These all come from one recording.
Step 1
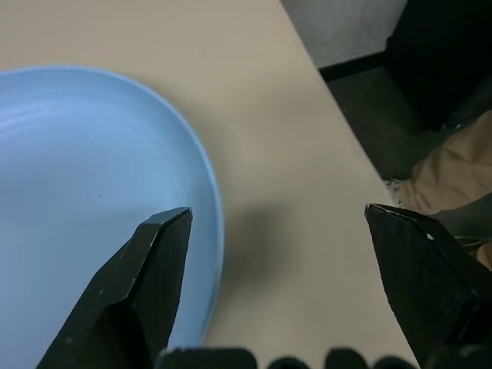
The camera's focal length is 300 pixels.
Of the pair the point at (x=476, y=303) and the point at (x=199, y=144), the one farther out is the point at (x=199, y=144).
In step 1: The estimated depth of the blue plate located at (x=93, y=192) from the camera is six inches.
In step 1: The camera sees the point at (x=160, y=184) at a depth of six inches.
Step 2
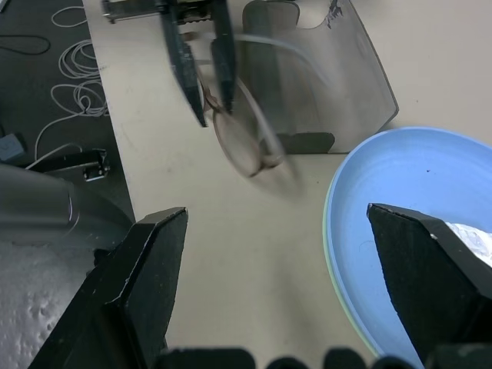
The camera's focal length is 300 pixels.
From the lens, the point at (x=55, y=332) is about two inches away.
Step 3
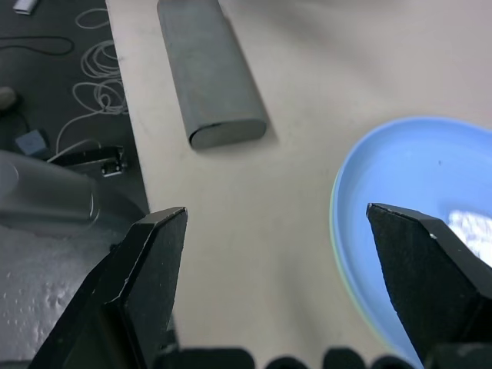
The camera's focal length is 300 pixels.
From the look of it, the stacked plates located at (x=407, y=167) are nine inches from the camera.
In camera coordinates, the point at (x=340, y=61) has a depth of eleven inches.
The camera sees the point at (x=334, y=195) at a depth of eight inches.
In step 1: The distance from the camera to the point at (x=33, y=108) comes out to seven inches.
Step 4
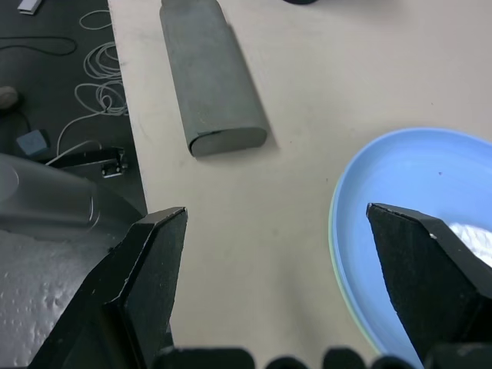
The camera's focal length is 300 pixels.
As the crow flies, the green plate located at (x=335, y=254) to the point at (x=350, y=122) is five inches.
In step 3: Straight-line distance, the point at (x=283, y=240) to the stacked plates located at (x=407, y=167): four inches.
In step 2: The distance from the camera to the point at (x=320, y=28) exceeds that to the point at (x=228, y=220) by four inches.
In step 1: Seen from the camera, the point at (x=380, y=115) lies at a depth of forty inches.
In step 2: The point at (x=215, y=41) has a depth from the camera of seven inches.
